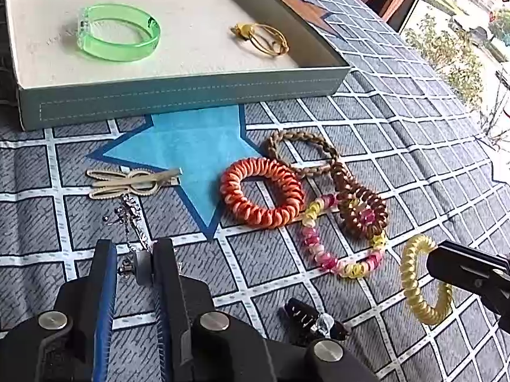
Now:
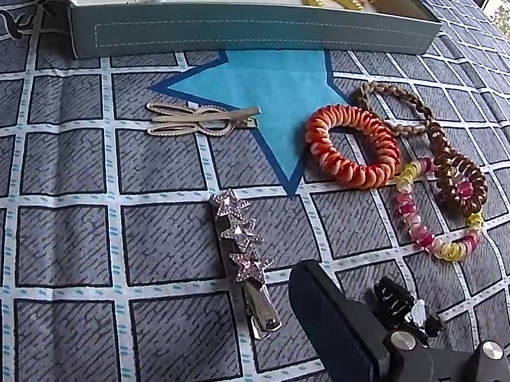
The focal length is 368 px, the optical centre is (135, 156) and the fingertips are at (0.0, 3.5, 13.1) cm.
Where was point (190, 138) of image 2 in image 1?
[124, 198]
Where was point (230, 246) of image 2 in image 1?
[162, 286]
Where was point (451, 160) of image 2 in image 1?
[352, 194]
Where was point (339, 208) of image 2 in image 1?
[251, 246]
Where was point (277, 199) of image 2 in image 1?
[199, 244]
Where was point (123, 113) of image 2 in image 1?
[68, 180]
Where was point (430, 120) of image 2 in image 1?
[335, 159]
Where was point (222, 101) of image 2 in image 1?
[149, 163]
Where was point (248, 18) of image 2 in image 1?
[169, 88]
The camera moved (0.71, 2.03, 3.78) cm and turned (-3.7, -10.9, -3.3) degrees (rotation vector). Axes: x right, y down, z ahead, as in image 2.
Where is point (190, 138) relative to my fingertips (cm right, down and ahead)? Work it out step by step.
Same point in image 1: (124, 198)
Lens distortion: small
Without the rotation = (124, 198) rotated by (3.7, 10.9, 3.3) degrees = (193, 176)
Disparity in y = 176 - 138 = 38 px
Pixels from centre = 176 - 156 = 20 px
Depth = (focal length * move down - pixels from centre * move ahead) / disparity = (368 * 2.03 - 20 * 3.78) / 38 = (747.04 - 75.6) / 38 = 671.44 / 38 = 17.7 cm
Right of the camera = (x - centre x) * depth / focal length = (190 - 135) * 17.7 / 368 = 2.6 cm
Down from the camera = (y - centre y) * depth / focal length = (138 - 156) * 17.7 / 368 = -0.9 cm
From the fingertips = (right, down, depth) - fingertips = (2.6, -0.9, 17.7) - (0.0, 3.5, 13.1) = (2.6, -4.4, 4.6) cm
Would the fingertips close on that exact spot? no
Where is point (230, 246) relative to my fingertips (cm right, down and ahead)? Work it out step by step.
Same point in image 1: (162, 286)
Lens distortion: too large to triangulate
Depth by eye: about 13.7 cm
Right of the camera: about 3.7 cm
Down from the camera: about 3.5 cm
From the fingertips = (right, down, depth) - fingertips = (3.7, 3.5, 13.7) - (0.0, 3.5, 13.1) = (3.7, 0.0, 0.6) cm
Would the fingertips close on that exact spot? maybe
